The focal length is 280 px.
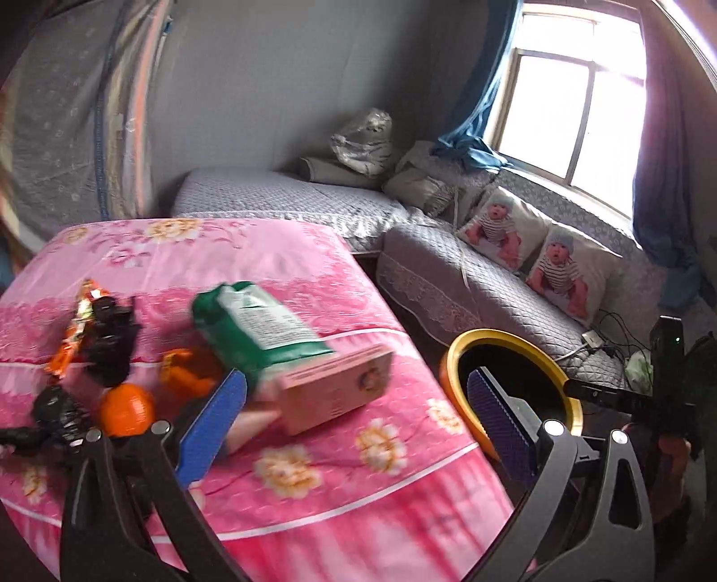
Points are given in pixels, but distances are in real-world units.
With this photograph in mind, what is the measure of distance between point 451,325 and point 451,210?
884 millimetres

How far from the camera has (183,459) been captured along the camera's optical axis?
56 mm

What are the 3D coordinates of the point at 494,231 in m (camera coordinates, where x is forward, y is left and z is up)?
(1.201, -0.659, 0.290)

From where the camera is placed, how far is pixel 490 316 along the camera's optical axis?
0.832 m

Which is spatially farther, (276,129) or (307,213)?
(276,129)

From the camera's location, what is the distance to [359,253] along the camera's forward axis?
1246mm

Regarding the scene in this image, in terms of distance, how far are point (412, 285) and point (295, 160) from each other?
1335 mm

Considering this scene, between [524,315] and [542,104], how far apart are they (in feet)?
5.928

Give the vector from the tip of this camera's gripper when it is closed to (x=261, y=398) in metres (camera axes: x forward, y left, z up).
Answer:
(0.068, 0.077, -0.051)

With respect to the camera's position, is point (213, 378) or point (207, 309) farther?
point (207, 309)

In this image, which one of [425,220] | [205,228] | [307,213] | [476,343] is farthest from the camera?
[425,220]

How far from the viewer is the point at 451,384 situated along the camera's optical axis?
1.083 feet

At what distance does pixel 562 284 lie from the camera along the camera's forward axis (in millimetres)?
940

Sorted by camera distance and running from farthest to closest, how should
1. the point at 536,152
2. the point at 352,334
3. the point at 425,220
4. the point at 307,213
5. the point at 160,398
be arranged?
the point at 536,152 → the point at 425,220 → the point at 307,213 → the point at 352,334 → the point at 160,398

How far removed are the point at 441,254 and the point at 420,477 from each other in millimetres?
933

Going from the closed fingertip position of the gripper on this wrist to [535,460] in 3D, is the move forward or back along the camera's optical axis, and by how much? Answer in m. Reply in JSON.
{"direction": "back", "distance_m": 0.073}

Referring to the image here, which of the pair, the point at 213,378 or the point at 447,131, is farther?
the point at 447,131

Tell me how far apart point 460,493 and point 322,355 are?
0.174m

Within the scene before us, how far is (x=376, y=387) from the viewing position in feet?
0.736

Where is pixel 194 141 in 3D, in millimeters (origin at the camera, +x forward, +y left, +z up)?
(1356, 1058, 968)

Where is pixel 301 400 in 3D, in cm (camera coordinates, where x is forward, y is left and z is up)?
(18.3, 4.1, -7.9)

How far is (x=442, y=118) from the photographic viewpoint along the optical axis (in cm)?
207.3

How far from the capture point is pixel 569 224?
107.2 centimetres

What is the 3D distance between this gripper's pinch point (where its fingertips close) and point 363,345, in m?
0.186

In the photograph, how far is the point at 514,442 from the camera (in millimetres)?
69

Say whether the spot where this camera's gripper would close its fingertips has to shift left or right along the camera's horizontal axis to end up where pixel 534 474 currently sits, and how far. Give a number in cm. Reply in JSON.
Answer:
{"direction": "right", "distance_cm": 5.1}

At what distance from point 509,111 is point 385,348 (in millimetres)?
2352
